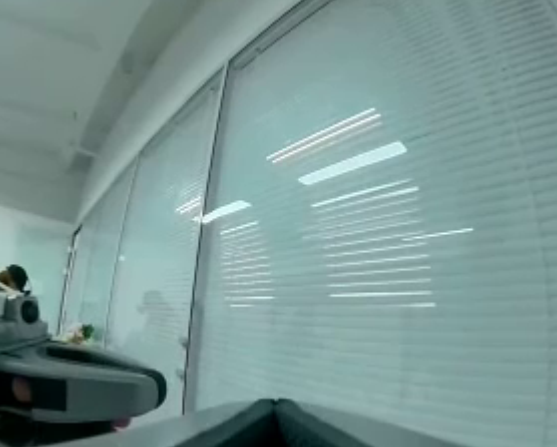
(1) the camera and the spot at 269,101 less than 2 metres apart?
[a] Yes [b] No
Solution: a
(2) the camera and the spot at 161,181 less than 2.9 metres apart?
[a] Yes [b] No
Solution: a
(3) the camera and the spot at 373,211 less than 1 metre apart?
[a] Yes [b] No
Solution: a
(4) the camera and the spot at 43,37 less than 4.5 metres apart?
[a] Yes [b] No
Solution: a
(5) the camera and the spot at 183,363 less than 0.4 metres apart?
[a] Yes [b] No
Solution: b
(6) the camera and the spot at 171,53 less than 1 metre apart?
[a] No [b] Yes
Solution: a
